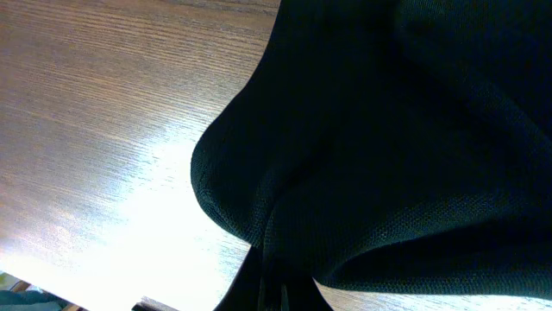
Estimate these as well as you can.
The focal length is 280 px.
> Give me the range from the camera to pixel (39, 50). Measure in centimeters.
22.0 cm
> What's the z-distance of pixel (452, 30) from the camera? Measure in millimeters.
131 mm
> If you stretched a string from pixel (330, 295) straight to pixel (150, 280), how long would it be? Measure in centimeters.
19.6 cm
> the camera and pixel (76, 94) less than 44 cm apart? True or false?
true
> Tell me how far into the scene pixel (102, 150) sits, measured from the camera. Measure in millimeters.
243 mm
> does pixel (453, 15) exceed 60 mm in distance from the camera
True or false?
true
